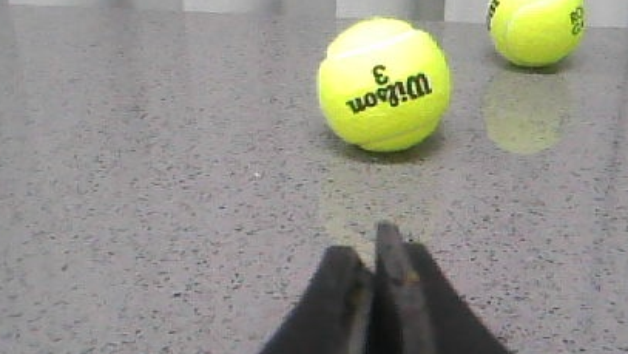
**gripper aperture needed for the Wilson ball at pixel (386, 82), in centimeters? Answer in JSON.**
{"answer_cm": 6.5}

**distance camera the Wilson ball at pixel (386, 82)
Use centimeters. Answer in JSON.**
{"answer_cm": 35.3}

